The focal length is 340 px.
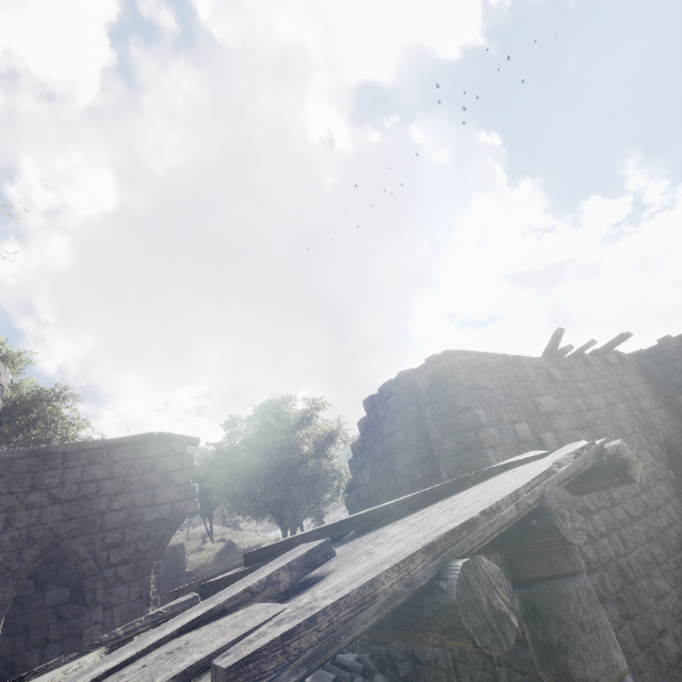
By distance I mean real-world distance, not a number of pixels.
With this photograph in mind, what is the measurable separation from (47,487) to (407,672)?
32.2ft

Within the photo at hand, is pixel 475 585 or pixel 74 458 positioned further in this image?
pixel 74 458

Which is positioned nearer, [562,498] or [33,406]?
[562,498]

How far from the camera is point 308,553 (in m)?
2.06

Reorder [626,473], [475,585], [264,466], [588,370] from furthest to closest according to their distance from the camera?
[264,466] → [588,370] → [626,473] → [475,585]

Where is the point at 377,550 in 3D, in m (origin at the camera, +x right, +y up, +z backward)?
(0.23, -1.29, -2.11)

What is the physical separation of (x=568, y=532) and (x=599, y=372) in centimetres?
1095

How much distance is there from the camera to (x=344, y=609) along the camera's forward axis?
1120 mm

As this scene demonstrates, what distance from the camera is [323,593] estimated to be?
137 cm

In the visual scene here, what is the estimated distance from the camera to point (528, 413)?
769cm

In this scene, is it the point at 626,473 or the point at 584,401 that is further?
the point at 584,401

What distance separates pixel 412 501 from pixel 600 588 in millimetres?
5606

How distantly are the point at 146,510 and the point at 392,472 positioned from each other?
21.8 ft

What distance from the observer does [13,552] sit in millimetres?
7711

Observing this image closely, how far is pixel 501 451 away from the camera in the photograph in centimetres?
616

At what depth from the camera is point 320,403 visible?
20.8 meters

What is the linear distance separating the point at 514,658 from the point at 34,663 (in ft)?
38.5

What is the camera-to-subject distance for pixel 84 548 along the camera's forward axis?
826 centimetres

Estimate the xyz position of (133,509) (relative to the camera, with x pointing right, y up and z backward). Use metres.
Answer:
(-5.50, -4.48, -9.05)

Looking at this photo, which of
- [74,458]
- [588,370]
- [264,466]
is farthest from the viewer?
[264,466]

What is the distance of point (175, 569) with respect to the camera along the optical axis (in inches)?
784

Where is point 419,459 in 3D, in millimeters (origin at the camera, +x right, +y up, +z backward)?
(1834, -2782, -7984)

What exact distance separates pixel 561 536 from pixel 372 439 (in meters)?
8.02
